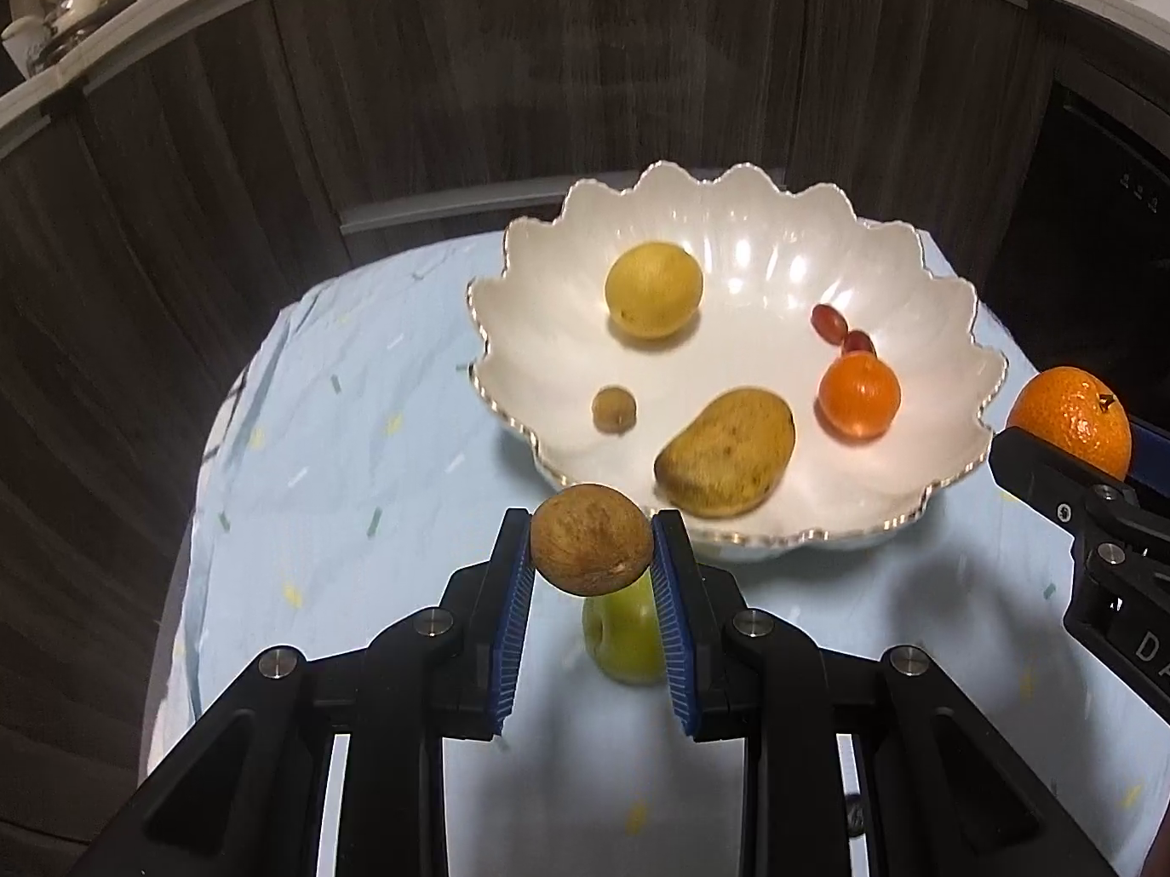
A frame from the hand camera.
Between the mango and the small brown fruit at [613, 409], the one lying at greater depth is the small brown fruit.
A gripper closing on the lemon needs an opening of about 56 mm.
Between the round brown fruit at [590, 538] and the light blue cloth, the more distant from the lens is the light blue cloth.
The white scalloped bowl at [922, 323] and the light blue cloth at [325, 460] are 361 mm apart.
